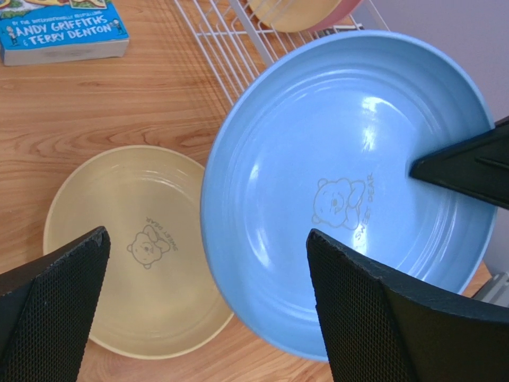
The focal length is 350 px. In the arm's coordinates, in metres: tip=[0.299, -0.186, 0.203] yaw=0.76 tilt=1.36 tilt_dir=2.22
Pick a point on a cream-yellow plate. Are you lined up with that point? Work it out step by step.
Cream-yellow plate: at (143, 247)
Where the gripper would land if lowered vertically: (107, 300)
Gap right in the picture ≈ 0.030 m
Gap up in the picture ≈ 0.053 m
Picture right, in the arm's axes = (cos(yaw), sin(yaw)) = (cos(0.76), sin(0.76)) = (0.725, 0.689)
Picture up, in the arm's axes = (-sin(yaw), cos(yaw)) = (-0.689, 0.725)
Move = gap right × picture right + gap up × picture up = 0.030 × (0.725, 0.689) + 0.053 × (-0.689, 0.725) = (-0.015, 0.059) m
Target = tip + move = (0.299, -0.186) + (-0.015, 0.059) = (0.284, -0.127) m
Length of the move = √((-0.015)² + 0.059²) = 0.061 m
Lined up (within 0.02 m)? 0.061 ≥ 0.02, so no
